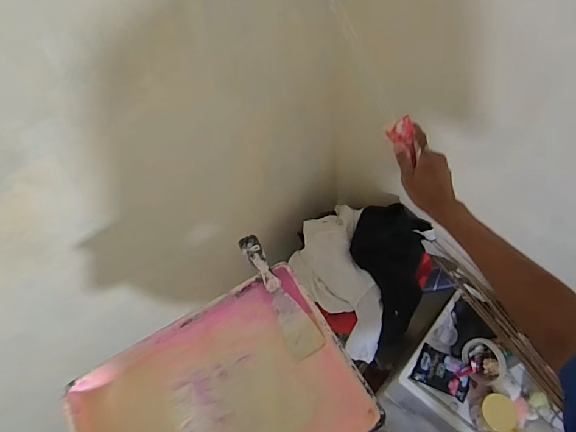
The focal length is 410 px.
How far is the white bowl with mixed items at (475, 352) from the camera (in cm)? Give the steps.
Edges: (487, 338), (487, 384)
Physical span across the view: about 12.7 cm
Span in pixels = 384 - 338 = 46 px
Distance from the camera = focal length * physical span / span in pixels = 410 * 12.7 / 46 = 113.2 cm
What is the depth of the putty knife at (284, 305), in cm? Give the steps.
Edges: (245, 236), (312, 354)
Physical span across the view: about 20.7 cm
Span in pixels = sqrt((312 - 245)^2 + (354 - 236)^2) = 136 px
Distance from the camera = focal length * physical span / span in pixels = 410 * 20.7 / 136 = 62.4 cm
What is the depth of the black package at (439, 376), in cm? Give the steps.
Edges: (415, 362), (469, 387)
Physical span across the view: about 17.2 cm
Span in pixels = sqrt((469 - 415)^2 + (387 - 362)^2) = 60 px
Distance from the camera = focal length * physical span / span in pixels = 410 * 17.2 / 60 = 117.5 cm
